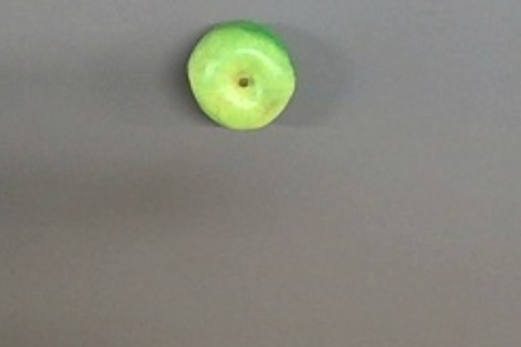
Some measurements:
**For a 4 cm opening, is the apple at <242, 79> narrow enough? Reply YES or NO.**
NO

